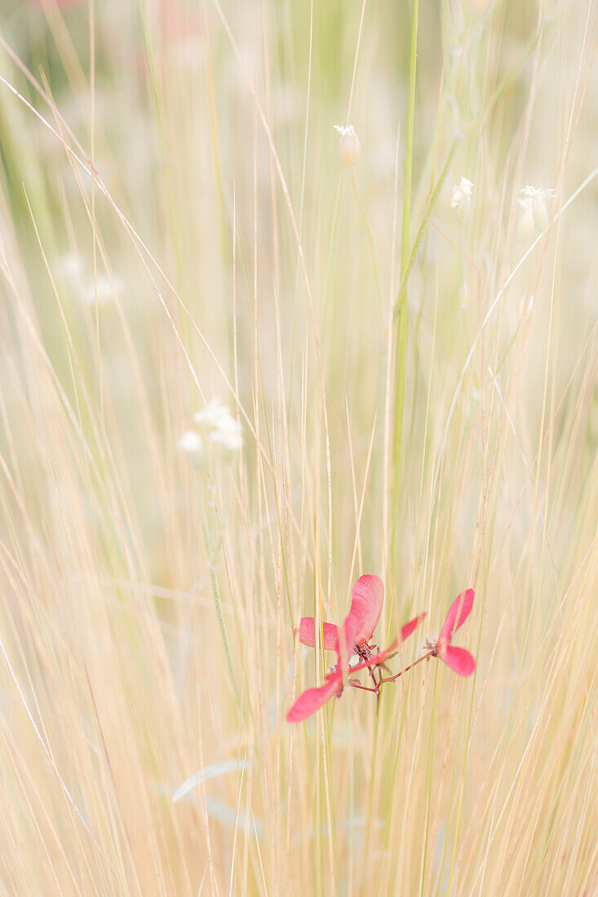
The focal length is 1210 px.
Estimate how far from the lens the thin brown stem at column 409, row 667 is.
I'd estimate 32.5 centimetres.
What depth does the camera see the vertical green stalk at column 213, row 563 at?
It's 34.6 centimetres away.
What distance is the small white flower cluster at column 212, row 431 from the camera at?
Depth: 35.2 centimetres.
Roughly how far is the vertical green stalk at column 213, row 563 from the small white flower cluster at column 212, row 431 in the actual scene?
3.8 centimetres or so.
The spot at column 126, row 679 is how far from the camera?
Roughly 44.5 centimetres.
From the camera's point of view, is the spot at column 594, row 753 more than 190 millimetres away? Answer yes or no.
yes
